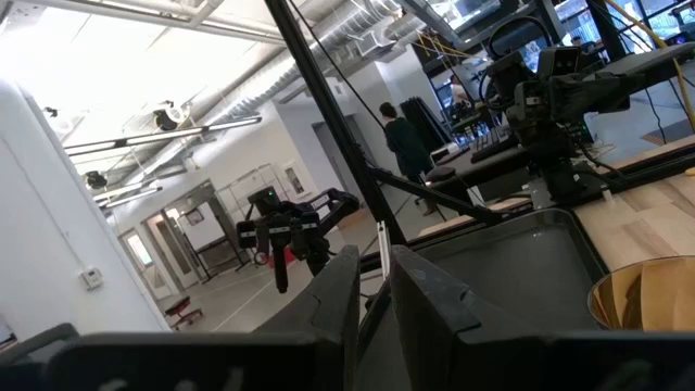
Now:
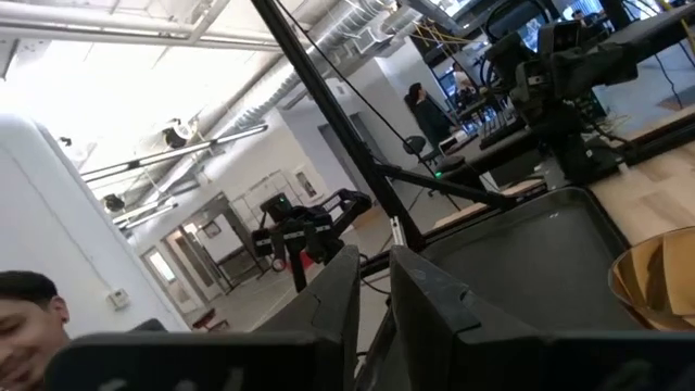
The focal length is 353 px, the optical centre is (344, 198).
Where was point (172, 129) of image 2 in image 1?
[163, 111]
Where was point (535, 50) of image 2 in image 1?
[535, 71]
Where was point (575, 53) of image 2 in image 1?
[572, 79]
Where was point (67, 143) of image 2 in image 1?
[53, 114]
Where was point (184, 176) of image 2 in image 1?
[171, 160]
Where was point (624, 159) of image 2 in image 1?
[609, 186]
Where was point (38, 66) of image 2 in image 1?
[29, 32]
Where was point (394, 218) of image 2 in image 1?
[381, 223]
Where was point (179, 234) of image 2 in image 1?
[161, 218]
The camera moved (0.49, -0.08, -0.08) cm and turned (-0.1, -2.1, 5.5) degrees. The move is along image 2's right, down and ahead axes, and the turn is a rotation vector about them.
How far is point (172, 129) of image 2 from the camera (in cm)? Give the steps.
Match in image 1: (163, 111)
Lens distortion: small
Without the rotation = (163, 111) rotated by (0.1, 2.1, -5.5) degrees = (172, 129)
Shift in x = 172 - 172 = 0 px, too small to triangulate
Depth ~ 454.5 cm
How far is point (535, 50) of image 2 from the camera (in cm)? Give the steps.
Match in image 1: (535, 71)
Lens distortion: small
Without the rotation = (535, 71) rotated by (0.1, 2.1, -5.5) degrees = (539, 49)
Shift in x = 539 - 535 = 4 px, too small to triangulate
Depth ~ 55.6 cm
